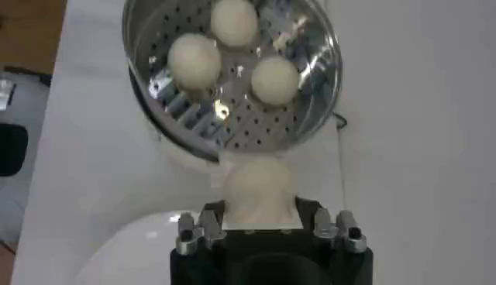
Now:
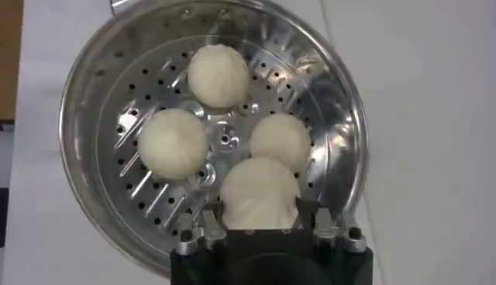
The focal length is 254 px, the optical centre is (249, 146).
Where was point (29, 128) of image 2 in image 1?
[68, 52]
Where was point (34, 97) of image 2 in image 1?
[75, 29]
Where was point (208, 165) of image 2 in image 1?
[218, 88]
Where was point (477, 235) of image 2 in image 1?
[431, 208]
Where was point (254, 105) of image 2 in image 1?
[258, 50]
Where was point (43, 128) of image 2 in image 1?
[79, 53]
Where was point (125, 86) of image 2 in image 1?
[162, 17]
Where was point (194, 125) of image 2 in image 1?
[213, 47]
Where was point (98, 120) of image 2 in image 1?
[139, 35]
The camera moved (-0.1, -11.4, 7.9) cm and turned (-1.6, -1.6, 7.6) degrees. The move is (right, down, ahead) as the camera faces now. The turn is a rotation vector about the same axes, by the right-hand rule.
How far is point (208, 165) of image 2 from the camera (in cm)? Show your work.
Same point in image 1: (218, 88)
Lens distortion: small
Without the rotation = (218, 88) rotated by (1.6, 1.6, -7.6) degrees = (217, 85)
Disparity in y = 85 - 165 = -80 px
Pixels from centre = 85 - 146 = -61 px
Depth = (focal length × move down - pixels from centre × move ahead) / disparity = (254 × (-11.4) - (-61) × 7.9) / (-80) = (-2895.6 - (-481.9)) / (-80) = -2413.7 / (-80) = 30.2 cm
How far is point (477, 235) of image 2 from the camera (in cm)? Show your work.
Same point in image 1: (431, 208)
Lens distortion: small
Without the rotation = (431, 208) rotated by (1.6, 1.6, -7.6) degrees = (447, 176)
Disparity in y = 176 - 235 = -59 px
Pixels from centre = 176 - 146 = 30 px
Depth = (focal length × move down - pixels from centre × move ahead) / disparity = (254 × (-11.4) - 30 × 7.9) / (-59) = (-2895.6 - 237) / (-59) = -3132.6 / (-59) = 53.1 cm
